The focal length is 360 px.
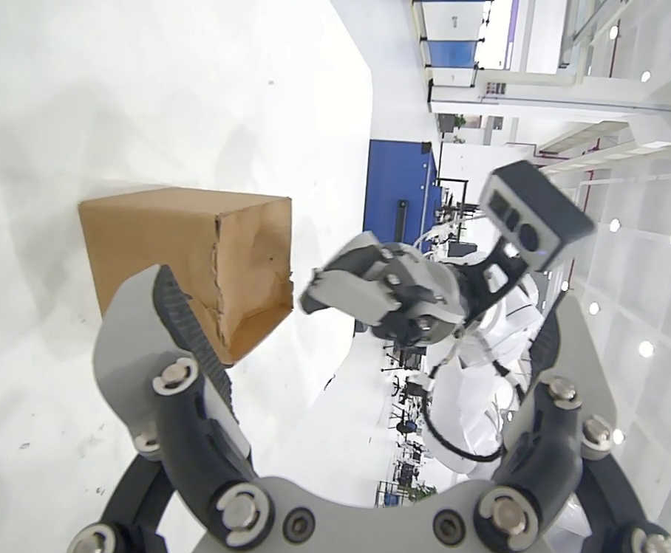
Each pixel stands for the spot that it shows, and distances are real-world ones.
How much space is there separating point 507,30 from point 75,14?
24.614ft

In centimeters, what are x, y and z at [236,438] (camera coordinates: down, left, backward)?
(3.6, 2.2, -8.0)

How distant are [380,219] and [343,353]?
1.052ft

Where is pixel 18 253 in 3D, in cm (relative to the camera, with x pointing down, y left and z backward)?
(-1.0, 14.0, -16.3)

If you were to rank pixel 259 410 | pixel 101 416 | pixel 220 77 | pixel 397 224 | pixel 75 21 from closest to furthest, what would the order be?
pixel 75 21 → pixel 101 416 → pixel 220 77 → pixel 259 410 → pixel 397 224

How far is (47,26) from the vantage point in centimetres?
16.0

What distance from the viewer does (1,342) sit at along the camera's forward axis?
16.0 centimetres

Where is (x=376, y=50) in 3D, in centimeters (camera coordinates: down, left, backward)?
(-205.0, -36.6, -314.8)

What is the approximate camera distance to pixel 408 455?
7619mm

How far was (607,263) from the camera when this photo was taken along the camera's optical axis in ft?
19.890

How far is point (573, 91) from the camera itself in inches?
200.75

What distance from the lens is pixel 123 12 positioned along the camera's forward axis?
194 millimetres

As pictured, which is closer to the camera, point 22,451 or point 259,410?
point 22,451

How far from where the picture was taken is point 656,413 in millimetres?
4725

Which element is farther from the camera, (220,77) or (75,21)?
(220,77)

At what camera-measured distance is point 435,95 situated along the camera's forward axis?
6.203 m

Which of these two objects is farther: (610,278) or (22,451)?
(610,278)

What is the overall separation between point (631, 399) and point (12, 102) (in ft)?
24.597

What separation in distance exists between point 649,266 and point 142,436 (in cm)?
731.4

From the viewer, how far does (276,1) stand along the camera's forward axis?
0.337 meters

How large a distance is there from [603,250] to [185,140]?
7944mm

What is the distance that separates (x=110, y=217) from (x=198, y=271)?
0.170ft

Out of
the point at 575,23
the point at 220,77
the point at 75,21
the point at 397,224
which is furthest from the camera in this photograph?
the point at 575,23
